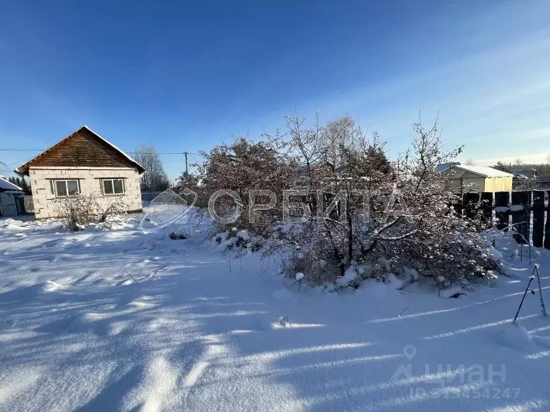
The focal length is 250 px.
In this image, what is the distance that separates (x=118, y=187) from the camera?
1567 centimetres

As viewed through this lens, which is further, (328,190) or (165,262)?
(165,262)

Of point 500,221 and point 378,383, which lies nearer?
point 378,383

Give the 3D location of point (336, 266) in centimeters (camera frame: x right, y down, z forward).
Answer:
(81, 81, 330)

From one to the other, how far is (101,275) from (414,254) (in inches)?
176

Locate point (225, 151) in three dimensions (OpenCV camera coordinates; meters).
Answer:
(-1.64, -1.81, 8.24)

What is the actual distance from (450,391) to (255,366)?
129 centimetres

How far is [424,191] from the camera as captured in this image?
3169 mm

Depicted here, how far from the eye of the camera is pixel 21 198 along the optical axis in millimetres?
21123

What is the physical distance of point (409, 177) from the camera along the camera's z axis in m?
3.34

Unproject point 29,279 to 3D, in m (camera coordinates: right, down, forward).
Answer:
(-3.57, 1.07, 3.66)

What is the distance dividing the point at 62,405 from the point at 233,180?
5360mm

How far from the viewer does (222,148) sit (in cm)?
825

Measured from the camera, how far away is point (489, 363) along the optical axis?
1.79 meters

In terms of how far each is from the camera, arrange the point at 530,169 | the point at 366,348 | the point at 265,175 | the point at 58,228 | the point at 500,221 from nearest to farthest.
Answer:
the point at 366,348 < the point at 500,221 < the point at 265,175 < the point at 58,228 < the point at 530,169

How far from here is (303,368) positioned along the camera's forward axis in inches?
70.5

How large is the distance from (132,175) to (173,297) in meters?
15.7

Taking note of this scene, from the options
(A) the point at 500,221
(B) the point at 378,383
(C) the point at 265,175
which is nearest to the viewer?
(B) the point at 378,383

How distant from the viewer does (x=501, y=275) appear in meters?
3.13

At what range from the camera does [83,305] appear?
2792 millimetres

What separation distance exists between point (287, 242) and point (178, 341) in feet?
6.32

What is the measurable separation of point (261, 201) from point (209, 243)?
1.68 metres

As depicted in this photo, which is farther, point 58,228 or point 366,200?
point 58,228
